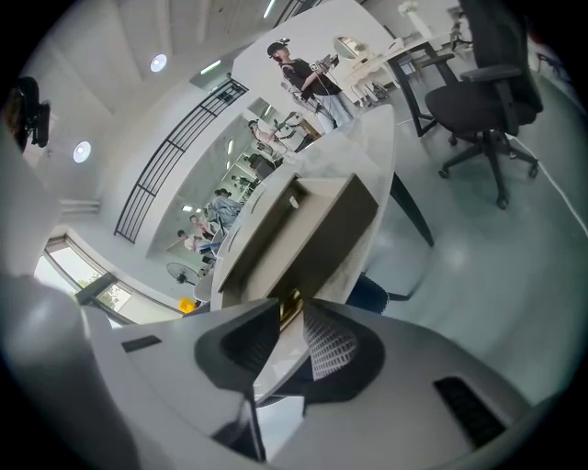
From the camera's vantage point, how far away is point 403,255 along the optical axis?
891 millimetres

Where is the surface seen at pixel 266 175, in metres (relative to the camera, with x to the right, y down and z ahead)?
(-0.628, -1.222, 2.905)

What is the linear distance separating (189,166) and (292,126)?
3.044m

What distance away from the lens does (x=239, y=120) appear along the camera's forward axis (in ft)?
11.708

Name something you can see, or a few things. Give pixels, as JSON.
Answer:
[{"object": "small brass knob", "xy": [289, 300]}]

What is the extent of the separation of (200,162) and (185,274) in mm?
3073

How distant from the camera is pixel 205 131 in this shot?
2912 mm

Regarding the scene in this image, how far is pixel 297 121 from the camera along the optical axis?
339.5cm

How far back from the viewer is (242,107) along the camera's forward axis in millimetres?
3179

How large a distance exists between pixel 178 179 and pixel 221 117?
7.045 feet

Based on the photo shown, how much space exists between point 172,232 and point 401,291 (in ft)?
19.863

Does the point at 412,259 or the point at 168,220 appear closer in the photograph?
the point at 412,259

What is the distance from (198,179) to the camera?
411.7cm

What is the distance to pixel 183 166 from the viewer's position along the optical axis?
9.323 ft

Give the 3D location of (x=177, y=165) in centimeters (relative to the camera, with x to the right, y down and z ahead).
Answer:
(-307.0, -170.6, 276.0)

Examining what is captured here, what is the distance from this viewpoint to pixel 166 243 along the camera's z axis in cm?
391.5
